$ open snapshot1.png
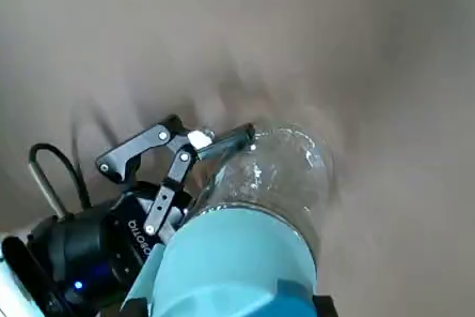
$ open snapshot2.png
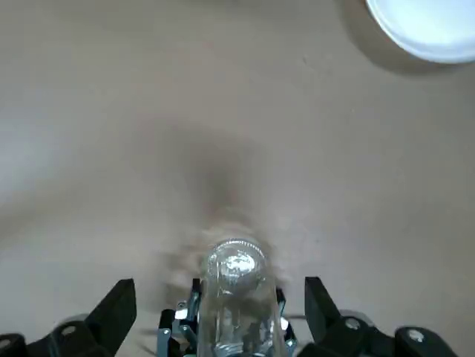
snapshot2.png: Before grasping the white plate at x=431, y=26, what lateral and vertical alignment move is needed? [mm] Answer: That's 186 mm to the right and 183 mm up.
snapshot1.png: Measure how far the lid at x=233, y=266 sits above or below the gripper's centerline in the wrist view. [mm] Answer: Roughly 22 mm up.
